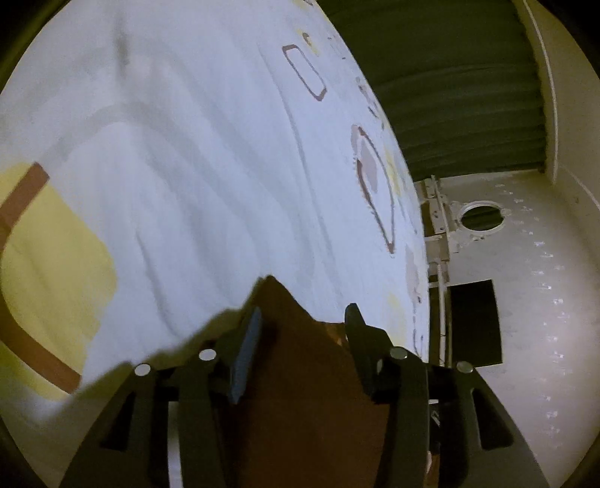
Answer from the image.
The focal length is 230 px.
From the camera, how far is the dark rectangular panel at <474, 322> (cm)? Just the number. 146.1
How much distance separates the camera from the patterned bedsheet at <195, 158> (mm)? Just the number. 105
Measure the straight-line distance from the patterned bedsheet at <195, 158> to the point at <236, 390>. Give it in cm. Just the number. 11.0
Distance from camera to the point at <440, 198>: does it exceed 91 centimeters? yes
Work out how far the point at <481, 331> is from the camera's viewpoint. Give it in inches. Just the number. 53.8
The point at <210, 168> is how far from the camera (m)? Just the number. 0.113
